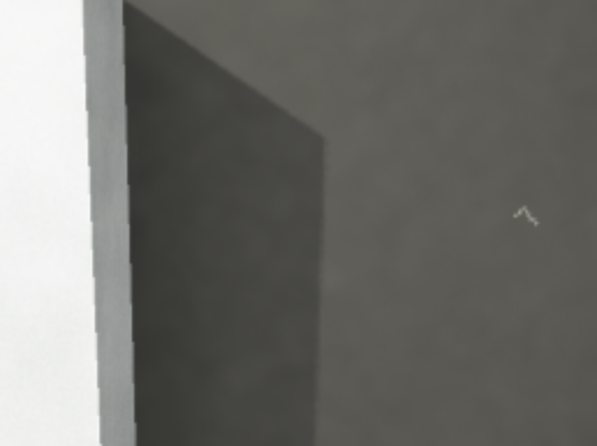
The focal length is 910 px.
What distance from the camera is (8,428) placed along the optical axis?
0.167m

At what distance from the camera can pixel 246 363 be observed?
0.707ft

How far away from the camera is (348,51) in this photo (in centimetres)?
20.1

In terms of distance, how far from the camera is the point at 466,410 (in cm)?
22.1

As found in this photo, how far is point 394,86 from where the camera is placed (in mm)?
203

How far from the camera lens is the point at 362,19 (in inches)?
7.84
